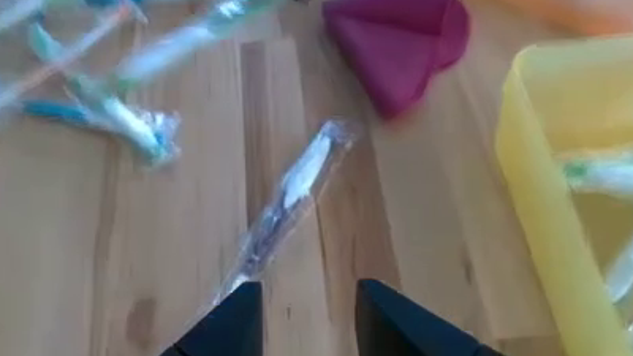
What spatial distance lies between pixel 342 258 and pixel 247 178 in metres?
0.08

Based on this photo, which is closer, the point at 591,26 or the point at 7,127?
the point at 7,127

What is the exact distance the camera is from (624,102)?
345 millimetres

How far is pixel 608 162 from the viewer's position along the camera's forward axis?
319 millimetres

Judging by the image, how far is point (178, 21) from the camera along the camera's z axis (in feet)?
1.39

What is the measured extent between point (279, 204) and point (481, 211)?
0.410ft

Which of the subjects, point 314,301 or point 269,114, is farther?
point 269,114

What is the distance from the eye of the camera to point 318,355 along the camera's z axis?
27.6 centimetres

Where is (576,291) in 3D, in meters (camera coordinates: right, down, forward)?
(0.123, 0.055, 0.253)

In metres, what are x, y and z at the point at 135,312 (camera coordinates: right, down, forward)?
(-0.107, 0.079, 0.289)

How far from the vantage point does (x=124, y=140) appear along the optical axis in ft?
1.17

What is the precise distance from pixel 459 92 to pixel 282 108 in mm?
126

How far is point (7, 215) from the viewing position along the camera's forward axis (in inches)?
12.79

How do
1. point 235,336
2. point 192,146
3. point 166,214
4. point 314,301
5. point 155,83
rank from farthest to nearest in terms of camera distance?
point 155,83 > point 192,146 > point 166,214 > point 314,301 > point 235,336

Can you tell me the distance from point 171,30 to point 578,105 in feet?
1.00

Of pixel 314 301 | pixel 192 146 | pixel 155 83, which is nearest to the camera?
pixel 314 301

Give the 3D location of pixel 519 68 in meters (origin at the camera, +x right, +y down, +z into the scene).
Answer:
(0.115, -0.062, 0.308)

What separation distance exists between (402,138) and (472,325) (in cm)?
13.1

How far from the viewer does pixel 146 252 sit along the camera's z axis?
0.31 m

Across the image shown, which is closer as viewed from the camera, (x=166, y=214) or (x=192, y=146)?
(x=166, y=214)

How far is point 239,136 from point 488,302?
19.1 centimetres

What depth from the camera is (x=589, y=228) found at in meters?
0.32

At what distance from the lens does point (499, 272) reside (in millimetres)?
303
